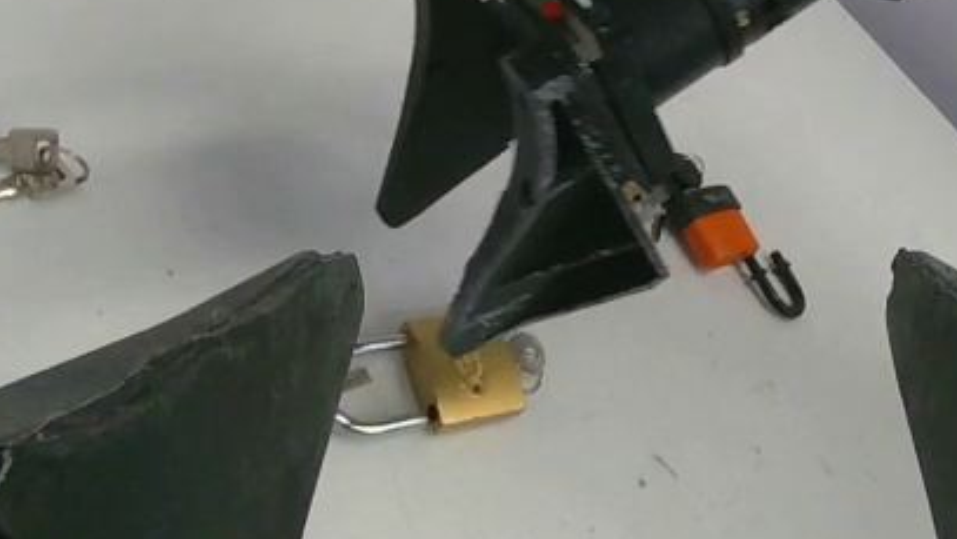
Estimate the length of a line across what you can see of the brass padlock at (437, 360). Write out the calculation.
Real span ~ 4.6 cm
Edge pixels: (433, 317), (444, 427)
Apparent span = sqrt((444 - 433)**2 + (427 - 317)**2) = 111 px
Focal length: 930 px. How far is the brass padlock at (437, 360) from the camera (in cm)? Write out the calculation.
Distance from the camera = focal length * real span / apparent span = 930 * 4.6 / 111 = 38.5 cm
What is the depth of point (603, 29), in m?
0.259
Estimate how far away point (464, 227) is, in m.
0.440
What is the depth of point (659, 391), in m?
0.435
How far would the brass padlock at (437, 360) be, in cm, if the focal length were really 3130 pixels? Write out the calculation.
Distance from the camera = focal length * real span / apparent span = 3130 * 4.6 / 111 = 129.7 cm
